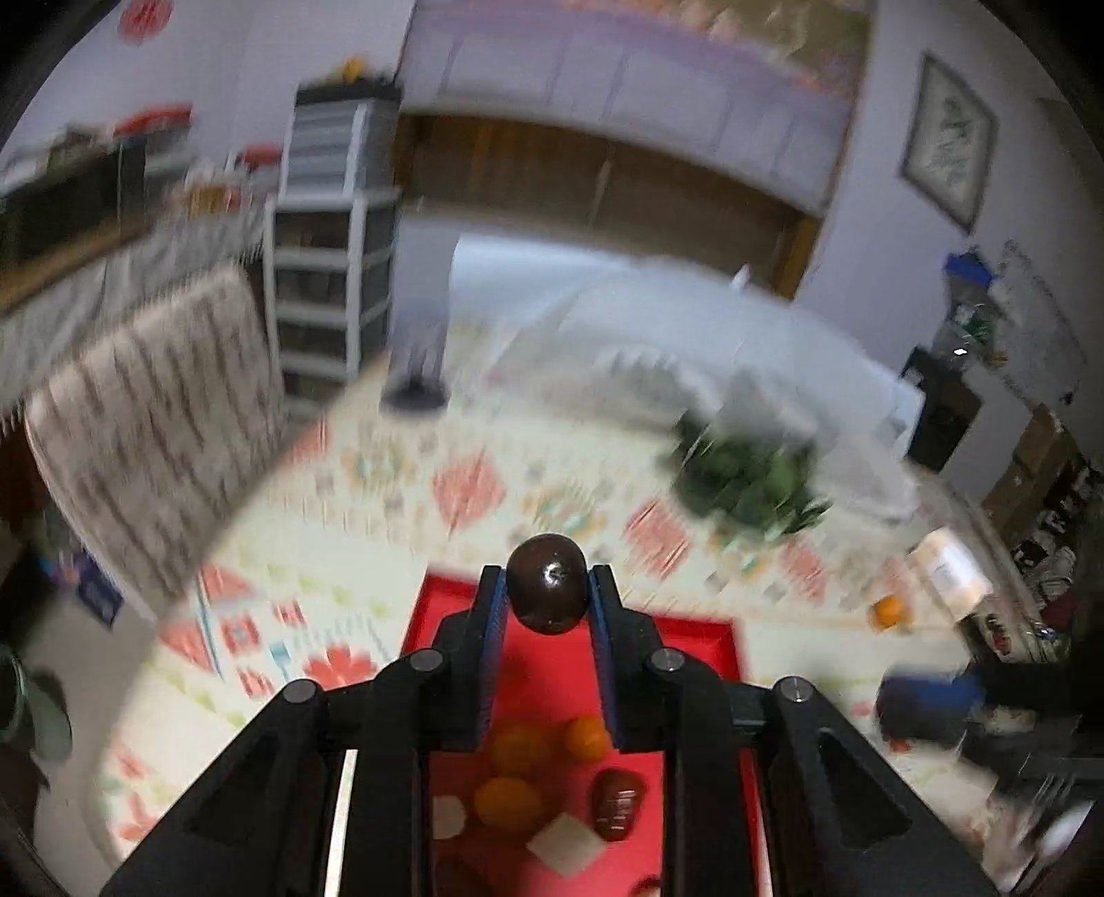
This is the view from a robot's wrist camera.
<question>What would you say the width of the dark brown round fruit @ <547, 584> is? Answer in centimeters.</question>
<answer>2.2 cm</answer>
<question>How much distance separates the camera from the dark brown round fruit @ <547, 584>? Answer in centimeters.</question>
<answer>10.8 cm</answer>
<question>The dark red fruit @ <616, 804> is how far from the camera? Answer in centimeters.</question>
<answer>17.8 cm</answer>
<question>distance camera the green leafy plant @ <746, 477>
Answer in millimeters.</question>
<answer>401 mm</answer>
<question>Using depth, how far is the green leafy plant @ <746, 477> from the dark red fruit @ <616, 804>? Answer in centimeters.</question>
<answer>32.9 cm</answer>
